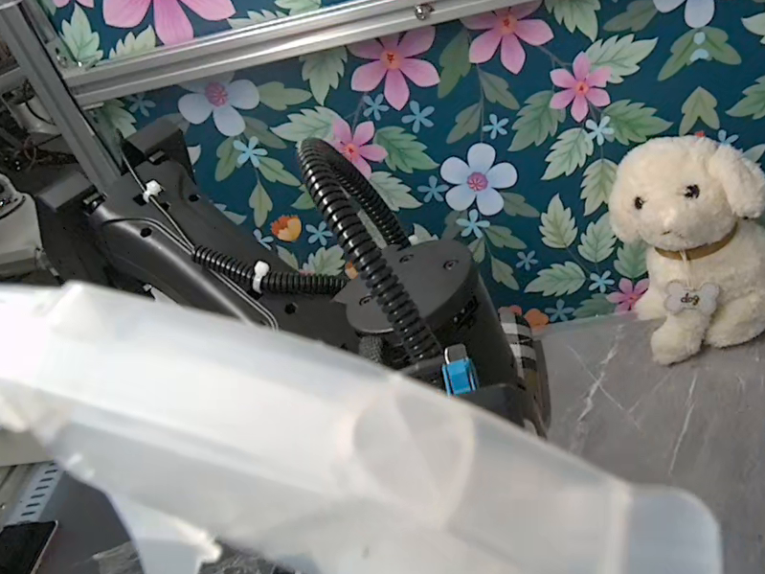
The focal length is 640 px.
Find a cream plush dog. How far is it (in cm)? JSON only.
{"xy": [692, 189], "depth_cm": 63.7}
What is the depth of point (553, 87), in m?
0.67
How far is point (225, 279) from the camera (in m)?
0.39
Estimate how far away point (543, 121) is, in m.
0.69
